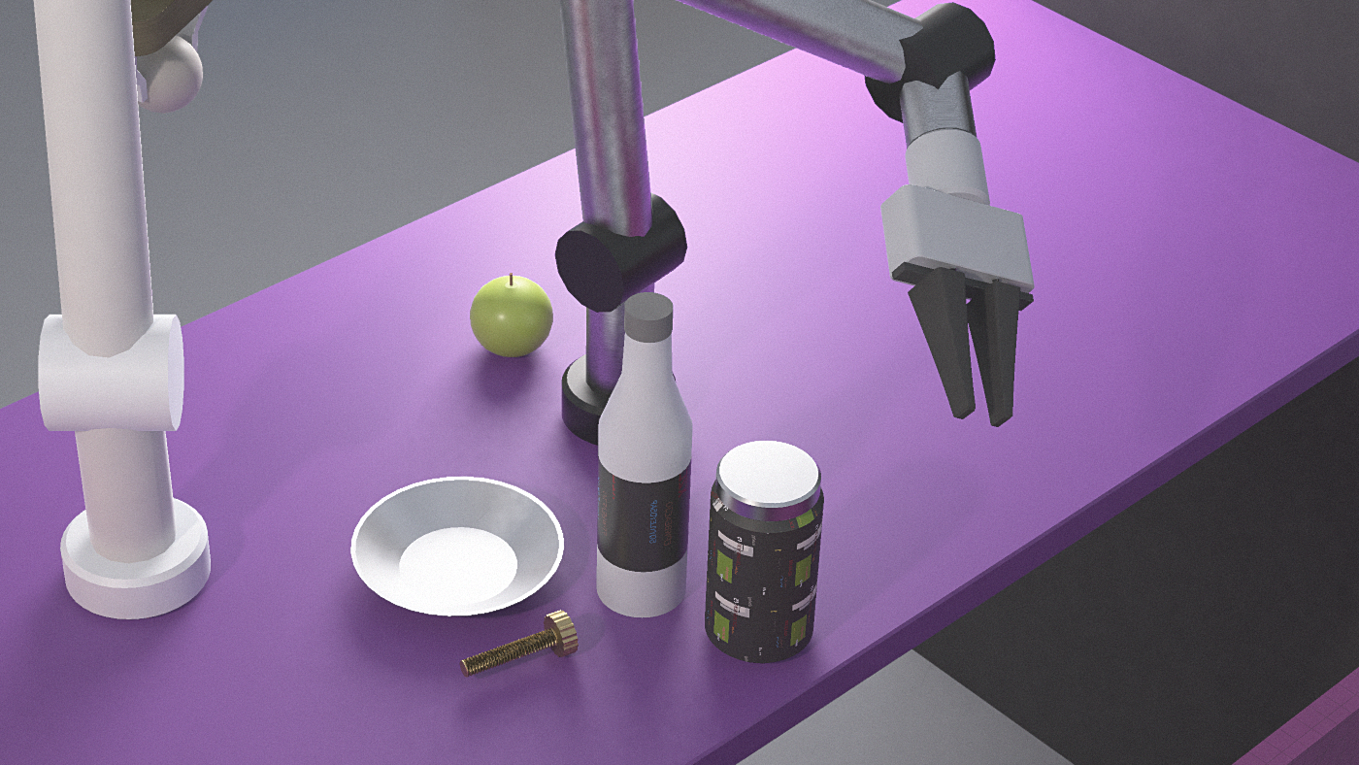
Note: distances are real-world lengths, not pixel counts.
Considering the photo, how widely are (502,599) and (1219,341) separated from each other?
2.036 ft

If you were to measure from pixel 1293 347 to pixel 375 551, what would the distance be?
0.727 metres

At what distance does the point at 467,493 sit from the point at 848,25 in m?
0.410

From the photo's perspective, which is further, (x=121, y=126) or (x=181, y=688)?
(x=181, y=688)

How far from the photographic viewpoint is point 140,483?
1.651 meters

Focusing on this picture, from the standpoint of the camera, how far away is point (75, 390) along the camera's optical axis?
159.2 centimetres

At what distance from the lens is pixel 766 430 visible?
1.873m

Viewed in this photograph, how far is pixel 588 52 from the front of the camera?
5.540 ft

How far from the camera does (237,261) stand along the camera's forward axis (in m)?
3.519

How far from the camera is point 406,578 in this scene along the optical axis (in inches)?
68.06

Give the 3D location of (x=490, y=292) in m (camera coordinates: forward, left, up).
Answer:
(1.907, 0.139, 0.066)

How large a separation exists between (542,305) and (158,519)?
1.186 ft

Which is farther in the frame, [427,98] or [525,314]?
[427,98]

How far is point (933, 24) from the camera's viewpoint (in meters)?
1.753

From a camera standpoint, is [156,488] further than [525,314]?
No

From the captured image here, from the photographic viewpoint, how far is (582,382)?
1.854m

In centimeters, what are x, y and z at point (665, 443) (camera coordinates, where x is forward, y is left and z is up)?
(162.8, 0.9, -3.8)
